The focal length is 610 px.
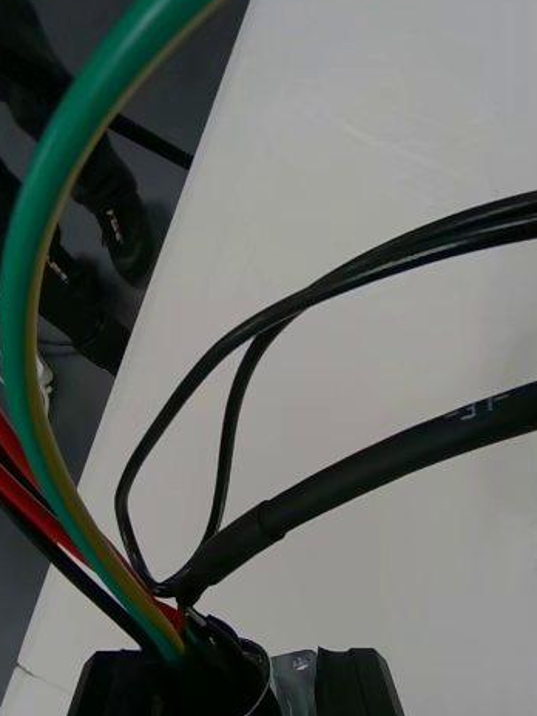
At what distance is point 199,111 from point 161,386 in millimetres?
1176

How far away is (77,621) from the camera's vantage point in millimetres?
321

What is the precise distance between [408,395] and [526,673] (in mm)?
131

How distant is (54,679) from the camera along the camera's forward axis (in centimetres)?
31.2

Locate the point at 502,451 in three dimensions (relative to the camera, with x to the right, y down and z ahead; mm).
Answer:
(106, 43, 276)

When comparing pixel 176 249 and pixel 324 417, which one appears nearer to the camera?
pixel 324 417

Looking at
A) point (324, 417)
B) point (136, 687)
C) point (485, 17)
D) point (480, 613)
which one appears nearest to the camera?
point (136, 687)

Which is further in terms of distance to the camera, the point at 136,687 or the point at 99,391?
the point at 99,391

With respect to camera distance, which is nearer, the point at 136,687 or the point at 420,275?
the point at 136,687

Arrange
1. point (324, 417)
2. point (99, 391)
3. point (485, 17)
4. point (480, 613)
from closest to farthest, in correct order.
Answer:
point (480, 613) → point (324, 417) → point (485, 17) → point (99, 391)

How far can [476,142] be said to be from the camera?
34.4 cm

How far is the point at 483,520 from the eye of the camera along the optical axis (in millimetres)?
267

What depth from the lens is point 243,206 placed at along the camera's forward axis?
1.272 feet

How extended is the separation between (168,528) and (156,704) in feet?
0.78

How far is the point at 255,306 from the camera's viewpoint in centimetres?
35.5

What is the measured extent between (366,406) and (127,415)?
0.466 feet

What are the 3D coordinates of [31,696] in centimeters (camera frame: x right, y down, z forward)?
(-12.9, 18.6, 31.4)

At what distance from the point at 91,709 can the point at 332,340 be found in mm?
263

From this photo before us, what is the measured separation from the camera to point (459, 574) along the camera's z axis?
262 millimetres

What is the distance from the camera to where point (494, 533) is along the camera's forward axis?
26.4 centimetres

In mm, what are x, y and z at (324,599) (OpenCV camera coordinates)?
(26, 114, 278)

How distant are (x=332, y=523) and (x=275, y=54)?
1.062ft

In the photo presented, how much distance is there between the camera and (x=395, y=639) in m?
0.26
